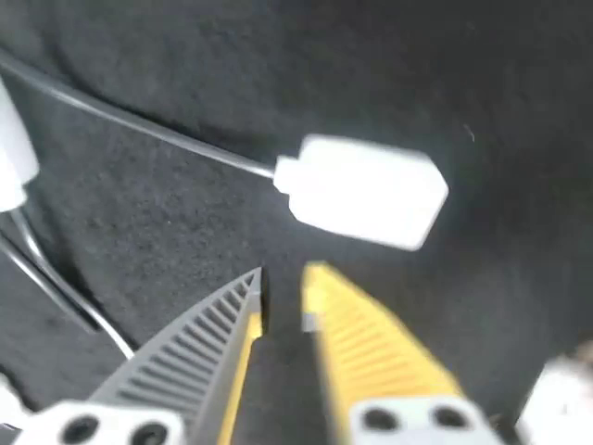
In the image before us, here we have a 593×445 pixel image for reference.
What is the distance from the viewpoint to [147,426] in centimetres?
7.1

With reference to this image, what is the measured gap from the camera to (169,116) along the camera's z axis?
0.155 metres

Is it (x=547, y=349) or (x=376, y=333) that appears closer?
(x=376, y=333)

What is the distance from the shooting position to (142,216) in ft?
0.582

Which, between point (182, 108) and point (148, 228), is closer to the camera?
point (182, 108)

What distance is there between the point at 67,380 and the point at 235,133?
0.579 feet

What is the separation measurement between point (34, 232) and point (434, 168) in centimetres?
16.7

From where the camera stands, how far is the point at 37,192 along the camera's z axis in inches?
6.79

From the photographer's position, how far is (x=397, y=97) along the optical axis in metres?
0.149

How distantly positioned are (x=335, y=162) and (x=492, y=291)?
0.347ft

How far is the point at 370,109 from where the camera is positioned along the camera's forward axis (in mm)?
151

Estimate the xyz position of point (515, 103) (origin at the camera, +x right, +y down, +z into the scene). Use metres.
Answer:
(0.081, -0.040, 0.149)

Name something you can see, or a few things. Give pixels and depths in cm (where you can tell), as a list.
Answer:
- thin cable [158, 135]
- white block [360, 189]: 14.4 cm

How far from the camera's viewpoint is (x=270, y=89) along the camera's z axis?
0.148 meters

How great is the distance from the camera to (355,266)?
0.189 m

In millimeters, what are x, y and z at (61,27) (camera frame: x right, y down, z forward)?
(-74, -63, 139)

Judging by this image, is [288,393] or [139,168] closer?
[139,168]

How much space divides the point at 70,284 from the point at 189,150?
0.305ft
